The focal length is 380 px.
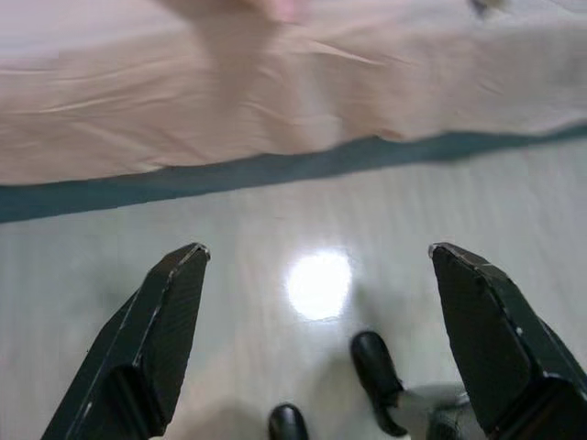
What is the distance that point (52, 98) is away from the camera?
42.5 cm

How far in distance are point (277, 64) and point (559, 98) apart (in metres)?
0.401

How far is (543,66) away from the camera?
1.475ft

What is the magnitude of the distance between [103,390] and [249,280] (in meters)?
0.685

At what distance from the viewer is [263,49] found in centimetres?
38.9

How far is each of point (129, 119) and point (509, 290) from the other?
0.485 metres

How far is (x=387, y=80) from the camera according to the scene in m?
0.439

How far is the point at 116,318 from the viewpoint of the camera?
76 millimetres

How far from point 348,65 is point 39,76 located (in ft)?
1.084

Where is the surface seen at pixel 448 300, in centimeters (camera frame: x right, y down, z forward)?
(4.1, 2.2, 10.1)

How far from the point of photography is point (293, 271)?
74.8cm

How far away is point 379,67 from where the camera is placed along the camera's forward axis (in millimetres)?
418

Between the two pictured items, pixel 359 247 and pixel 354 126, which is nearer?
pixel 354 126

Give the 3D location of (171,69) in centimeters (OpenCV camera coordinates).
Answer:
(-13.4, -16.1, 40.5)

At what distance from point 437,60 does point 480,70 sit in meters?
0.062

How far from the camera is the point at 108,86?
1.369ft

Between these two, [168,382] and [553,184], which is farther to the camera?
[553,184]

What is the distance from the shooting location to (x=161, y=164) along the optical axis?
0.574 meters

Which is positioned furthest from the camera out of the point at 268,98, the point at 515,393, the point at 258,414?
the point at 258,414

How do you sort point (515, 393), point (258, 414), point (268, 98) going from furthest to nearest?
point (258, 414)
point (268, 98)
point (515, 393)

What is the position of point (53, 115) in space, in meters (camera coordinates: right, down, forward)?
(-0.291, -0.123, 0.450)

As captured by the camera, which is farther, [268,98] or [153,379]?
[268,98]

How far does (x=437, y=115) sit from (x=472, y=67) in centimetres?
9.0
